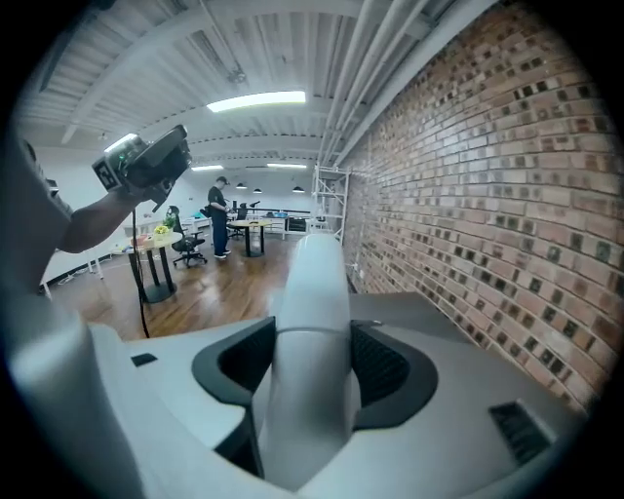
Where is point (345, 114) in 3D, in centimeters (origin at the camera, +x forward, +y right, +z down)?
(163.9, 47.4, -185.2)

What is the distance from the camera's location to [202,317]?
4.170 feet

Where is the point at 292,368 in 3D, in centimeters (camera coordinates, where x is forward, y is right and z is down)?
(6.9, -1.2, 7.1)

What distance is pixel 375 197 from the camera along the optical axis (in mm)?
1546

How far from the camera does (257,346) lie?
0.234 ft

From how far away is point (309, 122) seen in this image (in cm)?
257.9

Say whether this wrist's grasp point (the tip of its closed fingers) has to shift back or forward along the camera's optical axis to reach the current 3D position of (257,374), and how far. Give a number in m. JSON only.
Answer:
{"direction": "back", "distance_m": 0.038}

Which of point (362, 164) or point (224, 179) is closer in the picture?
point (362, 164)

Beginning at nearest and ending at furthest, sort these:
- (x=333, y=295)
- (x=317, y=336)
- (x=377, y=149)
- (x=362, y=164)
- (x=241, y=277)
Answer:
(x=317, y=336), (x=333, y=295), (x=377, y=149), (x=362, y=164), (x=241, y=277)

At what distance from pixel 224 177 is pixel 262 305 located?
8.934 ft

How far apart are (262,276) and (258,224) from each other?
44.02 inches

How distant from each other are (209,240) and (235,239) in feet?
2.79

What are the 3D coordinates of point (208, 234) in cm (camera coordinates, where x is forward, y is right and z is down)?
(482.9, -389.7, -41.3)

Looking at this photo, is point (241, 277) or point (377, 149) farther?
point (241, 277)

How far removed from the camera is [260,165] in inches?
182.86

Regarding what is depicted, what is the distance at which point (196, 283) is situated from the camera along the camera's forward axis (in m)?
1.87

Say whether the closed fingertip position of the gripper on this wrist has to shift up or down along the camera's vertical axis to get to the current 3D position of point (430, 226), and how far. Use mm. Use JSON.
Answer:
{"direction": "up", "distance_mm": 170}

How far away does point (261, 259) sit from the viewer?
3.07 m

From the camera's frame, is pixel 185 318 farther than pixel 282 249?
No

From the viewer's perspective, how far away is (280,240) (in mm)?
4859

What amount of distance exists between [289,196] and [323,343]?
548.1 centimetres

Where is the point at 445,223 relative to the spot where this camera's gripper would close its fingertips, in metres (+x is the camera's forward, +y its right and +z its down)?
(0.544, 0.751, -0.175)

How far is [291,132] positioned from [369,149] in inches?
94.25

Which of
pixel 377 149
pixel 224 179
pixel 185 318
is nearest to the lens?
pixel 185 318

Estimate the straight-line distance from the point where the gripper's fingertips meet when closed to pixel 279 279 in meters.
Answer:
2.34

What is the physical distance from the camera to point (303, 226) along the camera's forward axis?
5673 mm

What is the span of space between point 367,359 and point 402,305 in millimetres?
729
